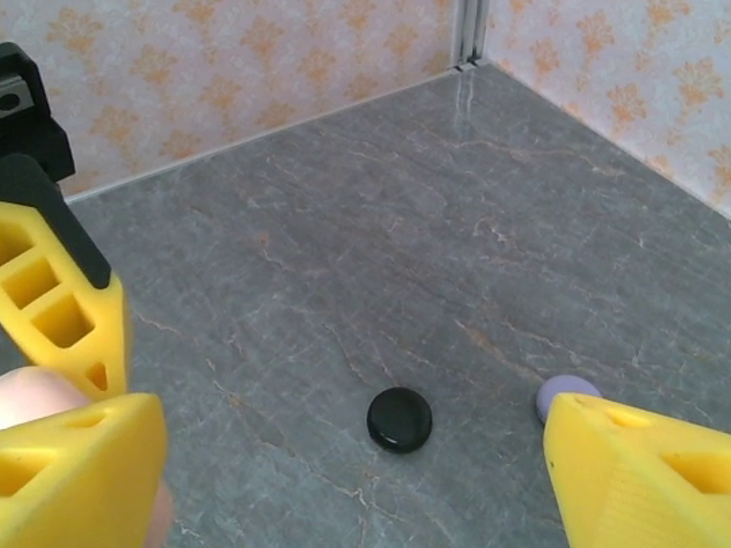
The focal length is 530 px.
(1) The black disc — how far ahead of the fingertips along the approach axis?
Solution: Approximately 22.2 centimetres.
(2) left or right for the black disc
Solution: The answer is right.
